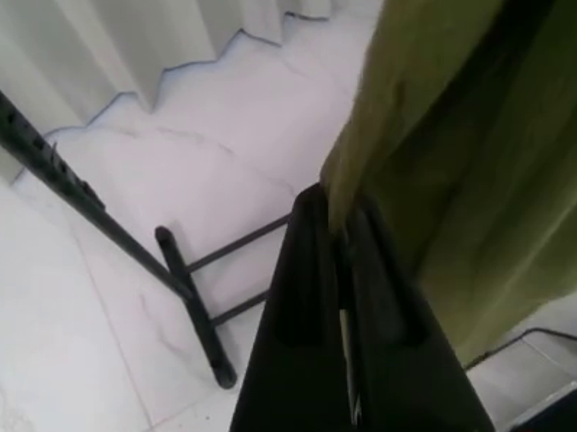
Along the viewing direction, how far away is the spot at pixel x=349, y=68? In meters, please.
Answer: ~1.293 m
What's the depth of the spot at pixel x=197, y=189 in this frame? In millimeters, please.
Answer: ~1173 mm
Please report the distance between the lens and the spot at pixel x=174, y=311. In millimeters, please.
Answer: ~1044 mm
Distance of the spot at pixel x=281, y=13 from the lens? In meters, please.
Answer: ~1.257 m
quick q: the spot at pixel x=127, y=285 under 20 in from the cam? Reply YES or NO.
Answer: NO
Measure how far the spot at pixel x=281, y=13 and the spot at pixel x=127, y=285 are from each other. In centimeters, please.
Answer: ~80.8 cm
